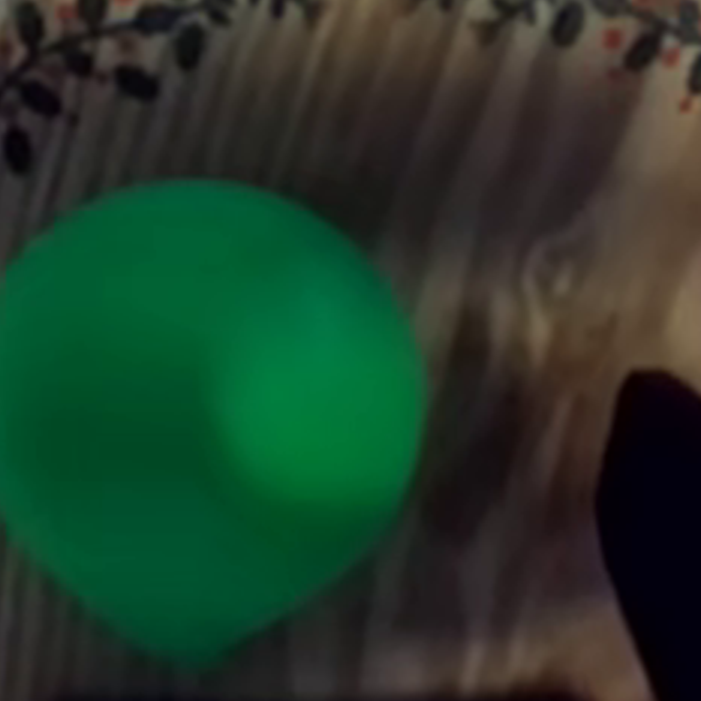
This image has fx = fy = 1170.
In the real world, how wide is the pear in millimetres? Roughly is fine. Answer: roughly 68 mm
Depth to the pear, please. (in millimetres) Roughly is fine. Answer: roughly 160 mm
